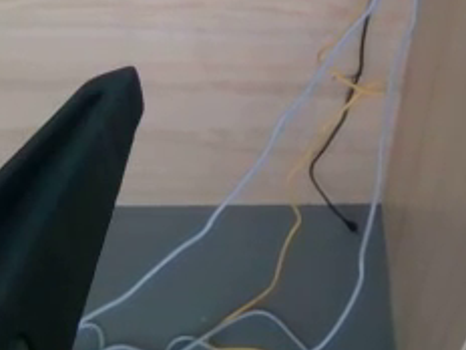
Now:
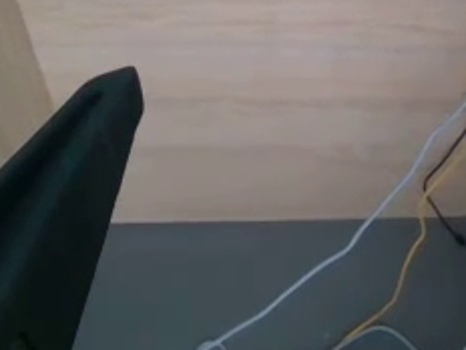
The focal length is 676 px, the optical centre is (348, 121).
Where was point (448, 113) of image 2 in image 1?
[322, 98]
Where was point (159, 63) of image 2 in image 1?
[21, 45]
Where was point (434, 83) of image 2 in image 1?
[301, 67]
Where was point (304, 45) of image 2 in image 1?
[161, 27]
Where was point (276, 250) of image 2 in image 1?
[164, 234]
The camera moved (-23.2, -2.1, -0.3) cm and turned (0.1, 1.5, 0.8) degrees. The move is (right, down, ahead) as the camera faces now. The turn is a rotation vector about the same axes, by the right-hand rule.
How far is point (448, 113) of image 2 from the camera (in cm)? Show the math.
Match in image 1: (322, 98)
Lens distortion: small
With the camera's turn undone = (322, 98) rotated by (-0.1, -1.5, -0.8) degrees = (304, 100)
Parallax in x = 304 - 448 = -144 px
Pixels from centre = 304 - 348 = -44 px
Depth = (focal length × move right - pixels from centre × move ahead) / parallax = (676 × (-23.2) - (-44) × (-0.3)) / (-144) = (-15683.2 - 13.2) / (-144) = -15696.4 / (-144) = 109.0 cm
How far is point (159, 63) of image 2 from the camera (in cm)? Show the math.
Match in image 1: (21, 45)
Lens distortion: small
With the camera's turn undone = (21, 45) rotated by (-0.1, -1.5, -0.8) degrees = (-2, 50)
Parallax in x = -2 - 159 = -161 px
Pixels from centre = -2 - 348 = -350 px
Depth = (focal length × move right - pixels from centre × move ahead) / parallax = (676 × (-23.2) - (-350) × (-0.3)) / (-161) = (-15683.2 - 105) / (-161) = -15788.2 / (-161) = 98.1 cm
